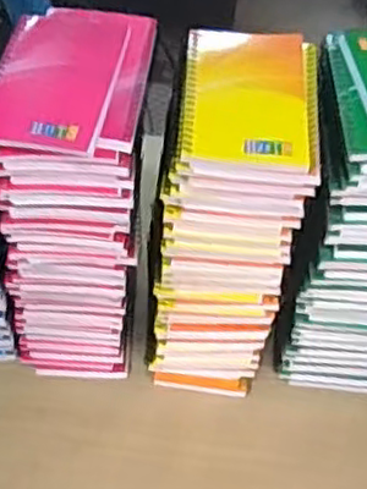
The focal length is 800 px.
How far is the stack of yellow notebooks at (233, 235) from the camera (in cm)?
63.3
